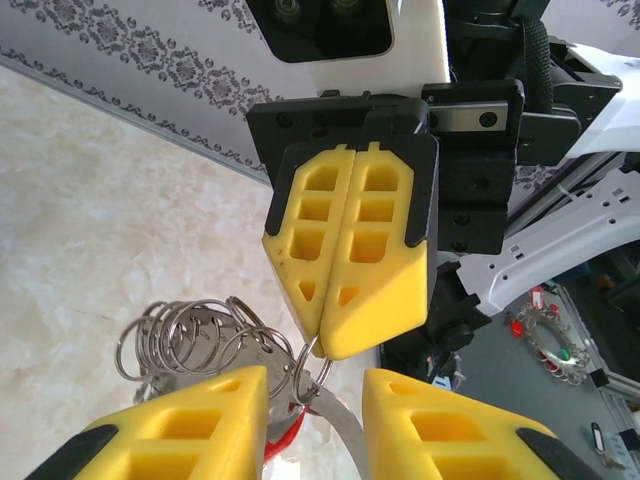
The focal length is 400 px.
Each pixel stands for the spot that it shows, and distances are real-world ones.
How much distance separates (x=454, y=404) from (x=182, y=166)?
567 millimetres

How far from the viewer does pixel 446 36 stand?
0.586ft

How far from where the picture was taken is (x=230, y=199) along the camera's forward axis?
581mm

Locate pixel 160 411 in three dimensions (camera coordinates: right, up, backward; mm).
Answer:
(-27, -30, -70)

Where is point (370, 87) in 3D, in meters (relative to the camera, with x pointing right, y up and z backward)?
(0.022, 0.059, -0.148)

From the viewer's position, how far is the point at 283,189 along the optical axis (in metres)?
0.131

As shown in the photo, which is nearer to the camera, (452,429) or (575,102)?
(452,429)

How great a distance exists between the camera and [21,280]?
367 millimetres

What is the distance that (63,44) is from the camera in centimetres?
59.5

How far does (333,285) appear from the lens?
110 millimetres

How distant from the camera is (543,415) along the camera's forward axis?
2.002 feet

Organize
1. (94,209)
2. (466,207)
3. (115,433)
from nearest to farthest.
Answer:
(115,433) < (466,207) < (94,209)

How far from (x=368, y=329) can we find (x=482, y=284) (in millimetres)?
374

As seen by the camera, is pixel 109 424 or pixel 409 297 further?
pixel 409 297

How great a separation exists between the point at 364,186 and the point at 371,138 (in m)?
0.018

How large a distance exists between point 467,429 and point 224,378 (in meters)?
0.049

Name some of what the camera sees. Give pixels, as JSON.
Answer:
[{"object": "keyring", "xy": [190, 340]}]

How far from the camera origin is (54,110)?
52.3 cm
